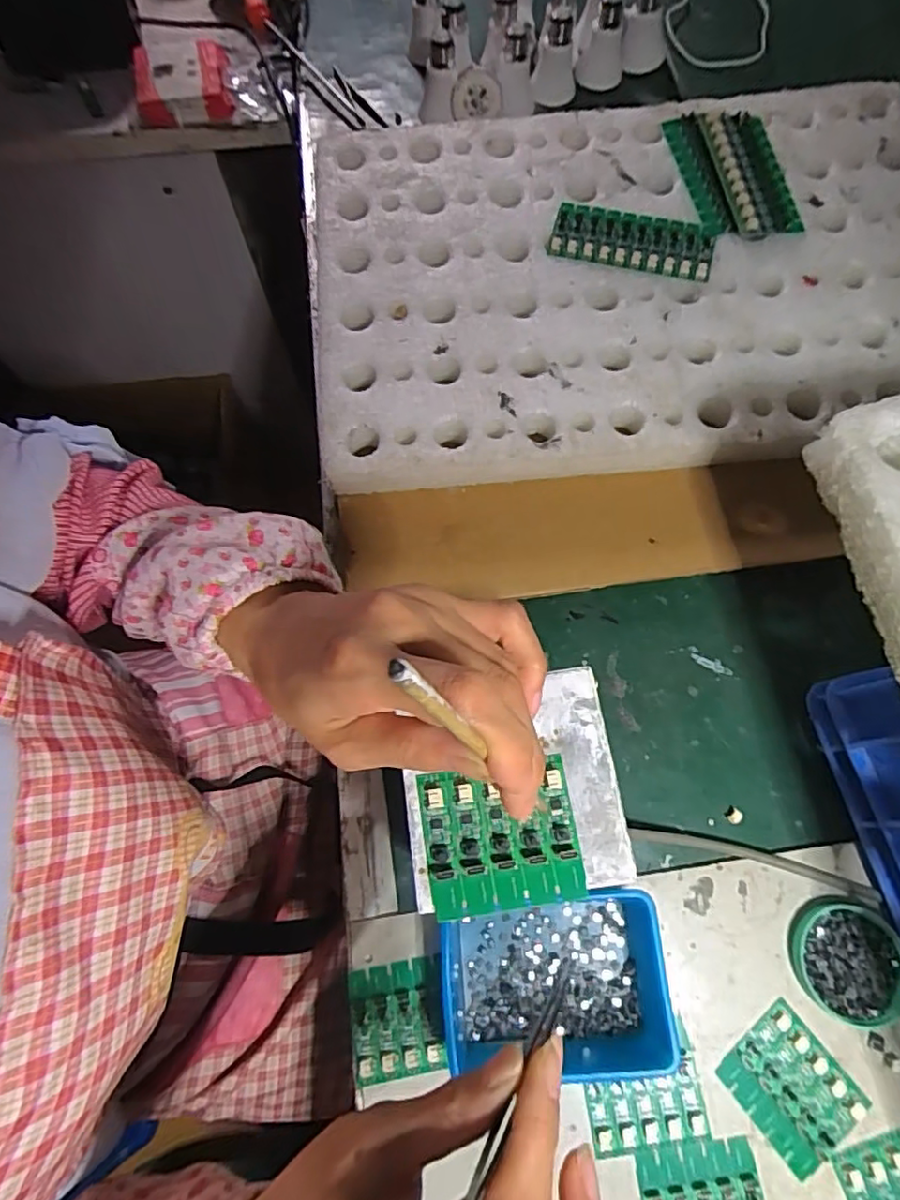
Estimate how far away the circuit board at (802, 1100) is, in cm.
35.5
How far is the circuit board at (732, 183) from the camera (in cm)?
52.9
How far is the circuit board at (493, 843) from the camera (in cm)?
27.1
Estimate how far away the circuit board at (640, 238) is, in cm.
51.7
